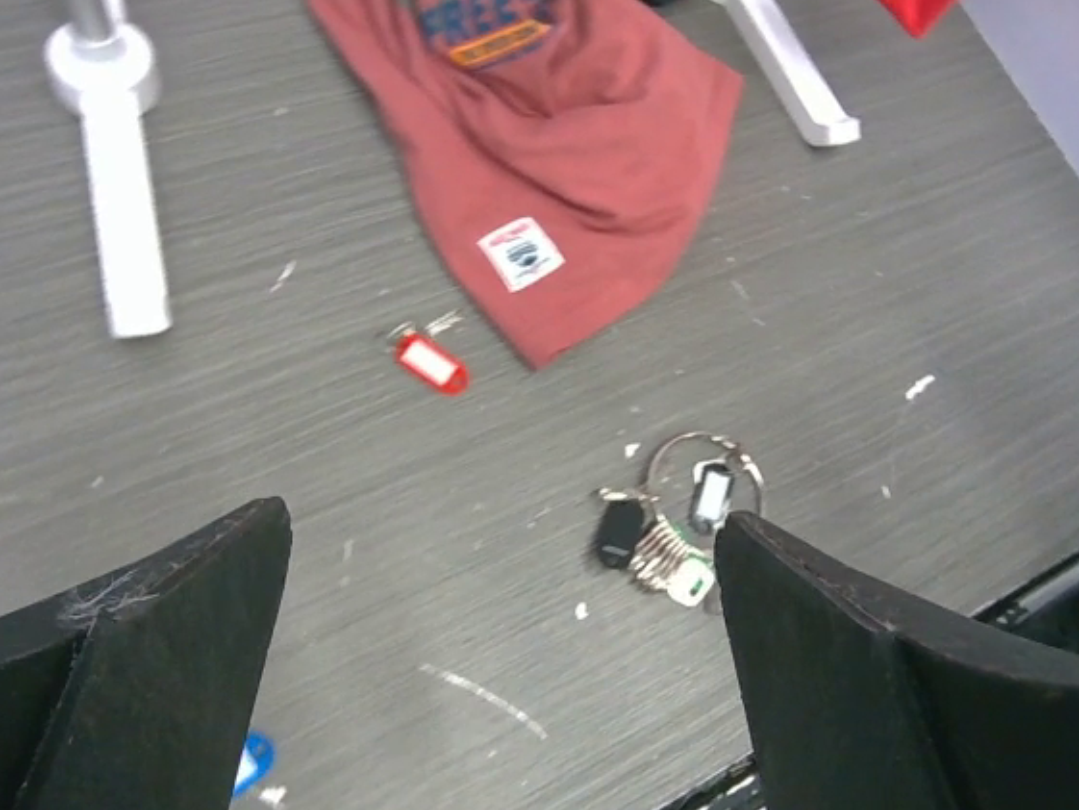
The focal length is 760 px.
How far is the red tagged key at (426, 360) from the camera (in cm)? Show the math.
Physical size ≈ 4.9 cm
Opposite edges: (399, 340), (464, 388)
Size in pixels = √((464 − 399)² + (388 − 340)²) = 81 px
Distance = focal length × physical size ÷ size in pixels = 760 × 4.9 ÷ 81 = 46.0 cm
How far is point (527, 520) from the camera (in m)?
0.447
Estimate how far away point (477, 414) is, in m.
0.460
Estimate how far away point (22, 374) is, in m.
0.409
